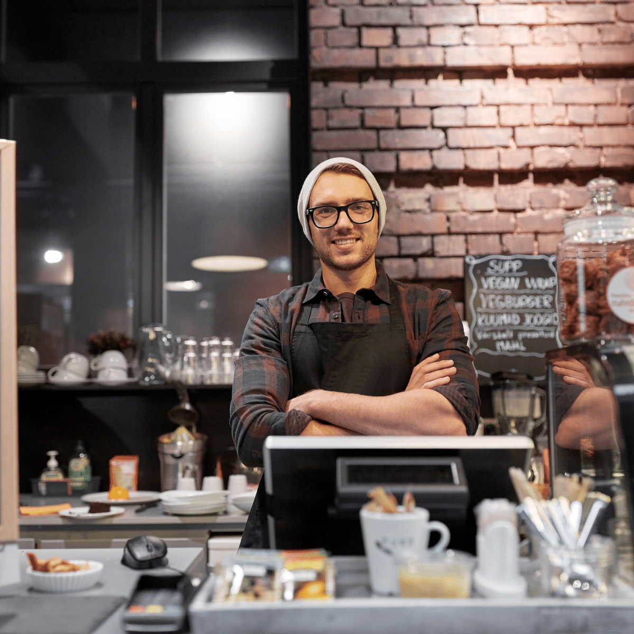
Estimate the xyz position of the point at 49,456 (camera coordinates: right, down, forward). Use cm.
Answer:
(-124, 64, 302)

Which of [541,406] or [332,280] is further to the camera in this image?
[541,406]

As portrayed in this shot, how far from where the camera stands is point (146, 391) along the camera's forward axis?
302cm

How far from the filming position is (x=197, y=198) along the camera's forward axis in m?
3.35

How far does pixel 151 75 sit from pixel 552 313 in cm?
230

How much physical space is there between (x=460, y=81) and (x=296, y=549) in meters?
2.56

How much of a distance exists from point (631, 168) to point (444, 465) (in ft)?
8.32

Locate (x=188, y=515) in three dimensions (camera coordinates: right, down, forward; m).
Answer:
(-0.48, 0.75, 2.46)

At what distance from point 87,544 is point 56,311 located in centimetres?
132

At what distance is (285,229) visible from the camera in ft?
10.9

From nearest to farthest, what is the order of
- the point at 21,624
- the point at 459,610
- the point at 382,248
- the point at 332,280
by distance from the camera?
1. the point at 459,610
2. the point at 21,624
3. the point at 332,280
4. the point at 382,248

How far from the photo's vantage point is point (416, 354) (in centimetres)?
167

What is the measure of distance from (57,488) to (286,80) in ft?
7.37

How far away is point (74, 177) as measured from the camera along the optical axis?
338 cm

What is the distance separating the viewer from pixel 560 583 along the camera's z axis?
2.60ft

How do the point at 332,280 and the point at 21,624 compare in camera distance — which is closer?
the point at 21,624

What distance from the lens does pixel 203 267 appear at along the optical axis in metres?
3.32

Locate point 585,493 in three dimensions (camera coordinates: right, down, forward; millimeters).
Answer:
(365, 240, 889)

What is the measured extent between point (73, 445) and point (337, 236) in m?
1.98

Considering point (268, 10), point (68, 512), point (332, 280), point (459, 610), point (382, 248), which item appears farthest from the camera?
point (268, 10)

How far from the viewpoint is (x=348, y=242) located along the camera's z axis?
1.67 metres

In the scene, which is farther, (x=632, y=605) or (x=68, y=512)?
(x=68, y=512)

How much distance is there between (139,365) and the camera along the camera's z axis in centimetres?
295
